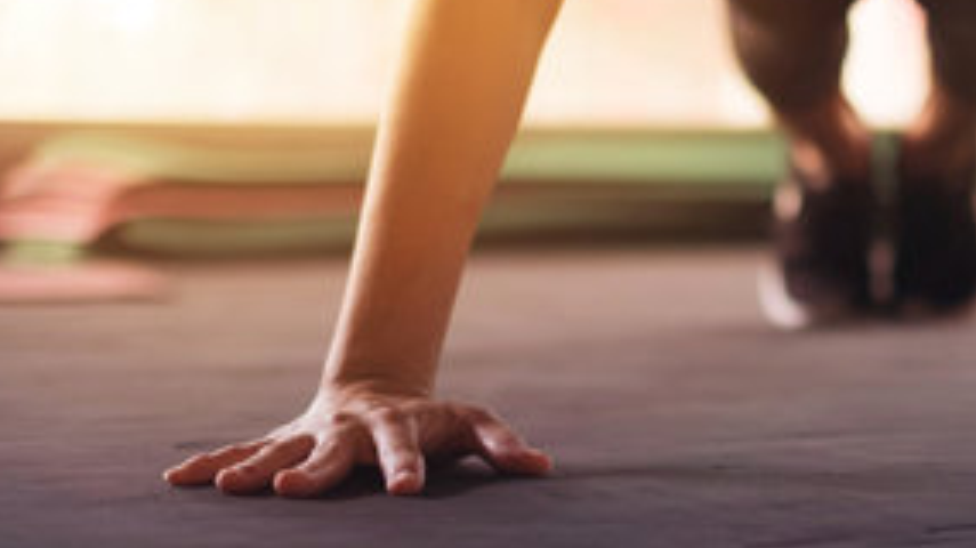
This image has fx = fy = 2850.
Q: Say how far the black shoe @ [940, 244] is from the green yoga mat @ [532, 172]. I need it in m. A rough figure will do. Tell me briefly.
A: roughly 1.3 m
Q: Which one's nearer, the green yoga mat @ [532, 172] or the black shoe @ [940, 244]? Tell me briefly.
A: Should be the black shoe.
